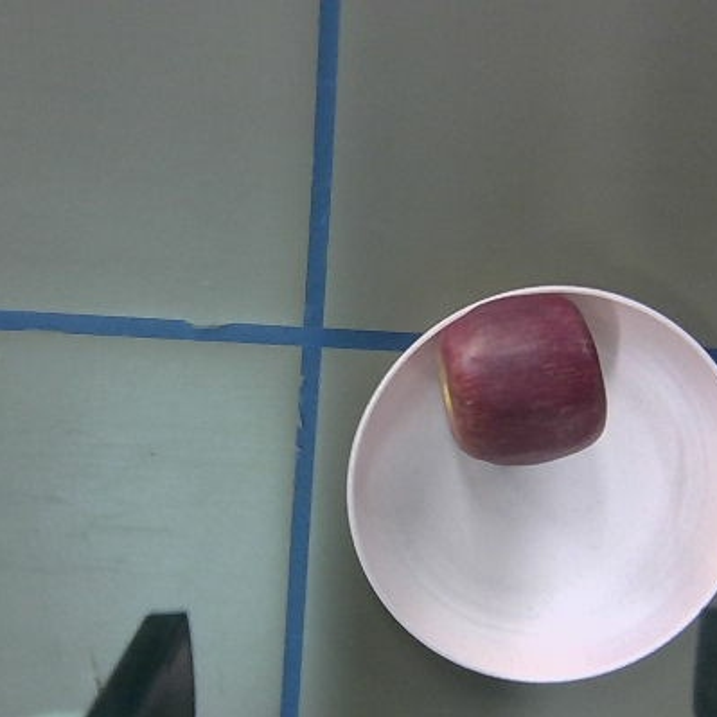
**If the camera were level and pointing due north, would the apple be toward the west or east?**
East.

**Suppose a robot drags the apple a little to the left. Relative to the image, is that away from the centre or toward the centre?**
Toward the centre.

